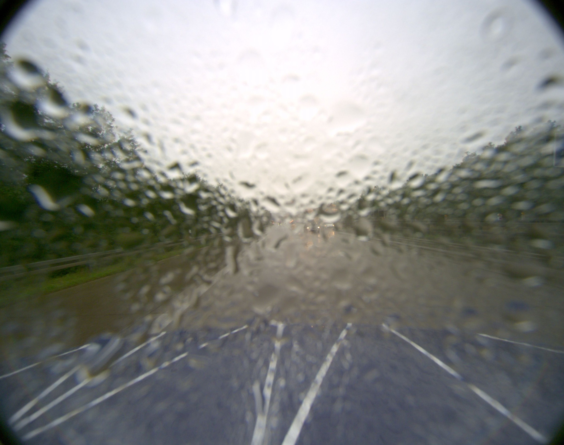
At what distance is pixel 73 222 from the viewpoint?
973 centimetres

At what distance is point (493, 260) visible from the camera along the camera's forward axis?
22.6 feet

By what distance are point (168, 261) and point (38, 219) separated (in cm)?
812

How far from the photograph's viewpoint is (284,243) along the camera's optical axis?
14.4 m

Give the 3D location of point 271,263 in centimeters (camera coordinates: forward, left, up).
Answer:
(807, 46, -160)

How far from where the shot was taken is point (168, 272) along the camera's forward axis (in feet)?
23.5

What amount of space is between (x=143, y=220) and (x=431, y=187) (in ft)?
197

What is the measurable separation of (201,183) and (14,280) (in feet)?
86.6

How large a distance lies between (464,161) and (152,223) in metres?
55.7

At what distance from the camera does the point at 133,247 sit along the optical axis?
42.9 feet

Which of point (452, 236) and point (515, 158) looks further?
point (515, 158)

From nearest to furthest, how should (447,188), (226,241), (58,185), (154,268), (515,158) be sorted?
1. (154,268)
2. (58,185)
3. (226,241)
4. (515,158)
5. (447,188)

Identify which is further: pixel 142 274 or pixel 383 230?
pixel 383 230

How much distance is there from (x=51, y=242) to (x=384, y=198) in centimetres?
7642

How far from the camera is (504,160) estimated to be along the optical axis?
34.9 m

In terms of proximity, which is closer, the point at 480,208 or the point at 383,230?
the point at 383,230

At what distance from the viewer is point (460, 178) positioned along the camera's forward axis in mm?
41042

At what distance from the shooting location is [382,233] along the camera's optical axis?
2108 centimetres

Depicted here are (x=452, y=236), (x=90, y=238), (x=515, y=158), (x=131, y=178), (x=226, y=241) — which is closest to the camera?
(x=90, y=238)

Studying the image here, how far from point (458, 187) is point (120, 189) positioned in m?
55.2

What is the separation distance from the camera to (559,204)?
25.7 metres

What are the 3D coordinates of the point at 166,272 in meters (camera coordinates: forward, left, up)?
(7.19, 4.22, -1.75)

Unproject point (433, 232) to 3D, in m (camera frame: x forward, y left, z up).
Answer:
(14.37, -10.90, -0.57)
